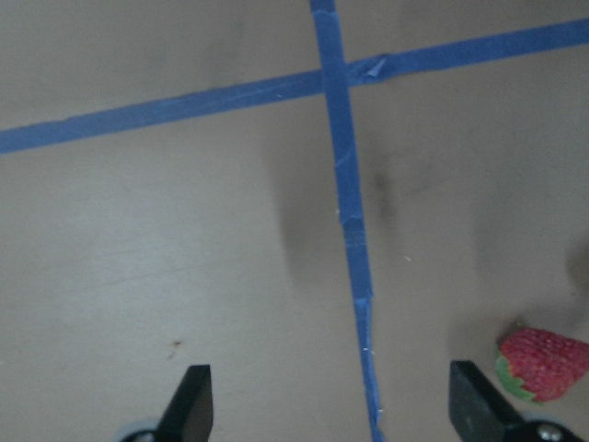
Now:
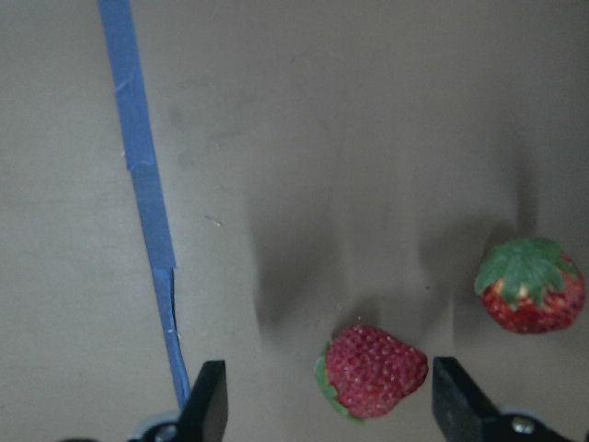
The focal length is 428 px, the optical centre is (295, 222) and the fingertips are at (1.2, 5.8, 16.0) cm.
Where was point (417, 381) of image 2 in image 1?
[588, 366]
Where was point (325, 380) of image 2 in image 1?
[509, 373]
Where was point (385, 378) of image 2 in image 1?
[566, 366]
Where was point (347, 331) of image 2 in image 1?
[519, 333]
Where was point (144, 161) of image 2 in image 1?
[354, 216]
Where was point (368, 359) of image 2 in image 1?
[549, 352]
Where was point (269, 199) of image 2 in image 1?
[449, 237]
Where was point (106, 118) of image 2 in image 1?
[326, 187]
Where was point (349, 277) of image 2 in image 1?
[510, 292]
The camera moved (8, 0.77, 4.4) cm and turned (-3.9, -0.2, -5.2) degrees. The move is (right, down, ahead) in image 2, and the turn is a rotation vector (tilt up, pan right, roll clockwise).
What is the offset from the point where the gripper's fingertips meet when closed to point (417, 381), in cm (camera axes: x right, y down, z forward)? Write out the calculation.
Match in image 1: (588, 366)
Lens distortion: small
With the camera's turn undone = (588, 366) rotated by (3.9, 0.2, 5.2) degrees = (571, 360)
Disparity in x = 571 − 417 = 154 px
Pixels from centre = 571 − 295 = 276 px
Depth = (focal length × move right − pixels from centre × move ahead) ÷ disparity = (428 × 8 − 276 × 4.4) ÷ 154 = (3424 − 1214.4) ÷ 154 = 2209.6 ÷ 154 = 14.3 cm
Right of the camera = (x − centre x) × depth ÷ focal length = (417 − 295) × 14.3 ÷ 428 = 4.1 cm
Down from the camera = (y − centre y) × depth ÷ focal length = (381 − 222) × 14.3 ÷ 428 = 5.3 cm
From the fingertips = (right, down, depth) − fingertips = (4.1, 5.3, 14.3) − (1.2, 5.8, 16.0) = (2.9, -0.5, -1.7) cm
Would closing now pinch that exact spot? maybe
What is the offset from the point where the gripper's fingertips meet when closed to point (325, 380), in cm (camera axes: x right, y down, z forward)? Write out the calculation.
Match in image 1: (509, 373)
Lens distortion: small
With the camera's turn undone = (509, 373) rotated by (3.9, 0.2, 5.2) degrees = (493, 359)
Disparity in x = 493 − 325 = 168 px
Pixels from centre = 493 − 295 = 198 px
Depth = (focal length × move right − pixels from centre × move ahead) ÷ disparity = (428 × 8 − 198 × 4.4) ÷ 168 = (3424 − 871.2) ÷ 168 = 2552.8 ÷ 168 = 15.2 cm
Right of the camera = (x − centre x) × depth ÷ focal length = (325 − 295) × 15.2 ÷ 428 = 1.1 cm
Down from the camera = (y − centre y) × depth ÷ focal length = (380 − 222) × 15.2 ÷ 428 = 5.6 cm
From the fingertips = (right, down, depth) − fingertips = (1.1, 5.6, 15.2) − (1.2, 5.8, 16.0) = (-0.1, -0.2, -0.8) cm
Would closing now pinch that exact spot? yes
